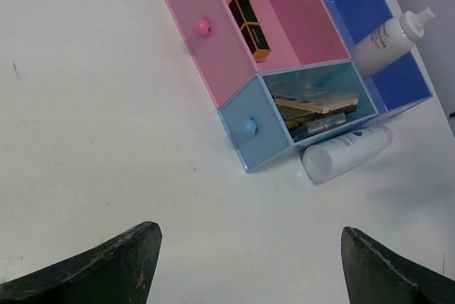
Q1. Along the direction of approach, how far does the white bottle @ [391, 41] lie ahead of the tips? In centimetres, please.
A1. 31.8 centimeters.

Q2. How far should you strafe to line up with the white bottle @ [391, 41]? In centimetres, please.
A2. Right by 15.3 centimeters.

